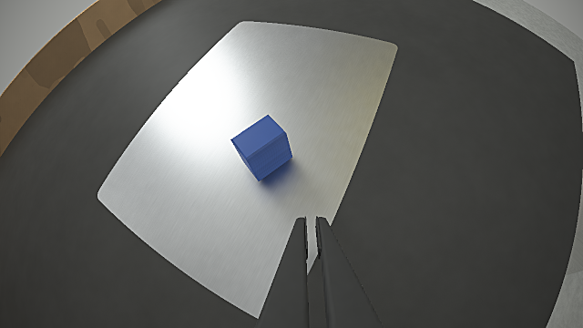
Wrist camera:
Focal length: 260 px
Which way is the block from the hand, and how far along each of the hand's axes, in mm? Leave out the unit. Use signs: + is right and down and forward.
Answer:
[-35, -19, +65]
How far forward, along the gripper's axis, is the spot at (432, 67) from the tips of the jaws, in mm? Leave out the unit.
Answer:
188
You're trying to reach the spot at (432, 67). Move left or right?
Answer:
right
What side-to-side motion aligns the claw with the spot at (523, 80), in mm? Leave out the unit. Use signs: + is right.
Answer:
+325
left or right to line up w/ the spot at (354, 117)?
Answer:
right
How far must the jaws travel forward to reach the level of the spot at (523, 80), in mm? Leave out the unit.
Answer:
164
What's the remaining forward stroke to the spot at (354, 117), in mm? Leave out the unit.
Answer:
128
